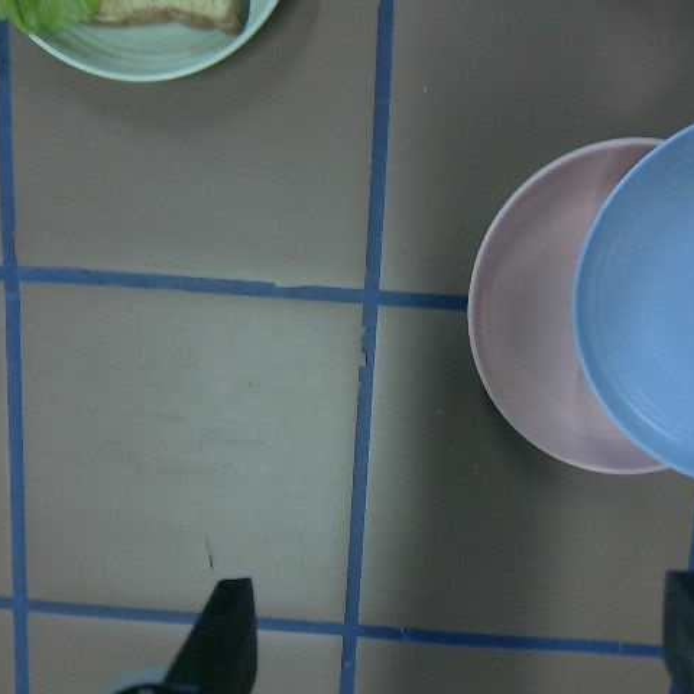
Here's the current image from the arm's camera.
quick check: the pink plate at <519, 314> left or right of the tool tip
right
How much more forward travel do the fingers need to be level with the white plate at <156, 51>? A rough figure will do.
about 28 centimetres
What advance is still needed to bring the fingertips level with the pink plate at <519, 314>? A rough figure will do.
about 29 centimetres
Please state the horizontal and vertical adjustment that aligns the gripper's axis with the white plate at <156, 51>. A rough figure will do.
left: 17 centimetres and up: 21 centimetres
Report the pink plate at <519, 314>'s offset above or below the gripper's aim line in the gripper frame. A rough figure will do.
up: 5 centimetres
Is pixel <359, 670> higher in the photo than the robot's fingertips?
no
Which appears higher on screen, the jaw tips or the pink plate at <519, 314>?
the pink plate at <519, 314>
